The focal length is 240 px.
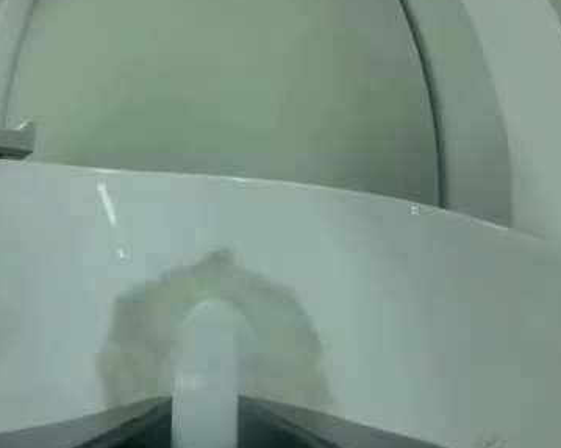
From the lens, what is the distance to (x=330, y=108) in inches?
17.60

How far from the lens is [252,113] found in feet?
1.494

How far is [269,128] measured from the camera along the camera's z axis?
45.3 cm

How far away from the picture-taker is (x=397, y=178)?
0.433 metres

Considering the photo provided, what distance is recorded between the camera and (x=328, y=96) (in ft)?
1.470

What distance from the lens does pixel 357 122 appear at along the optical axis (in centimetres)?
44.3

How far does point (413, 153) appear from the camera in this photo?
432 millimetres
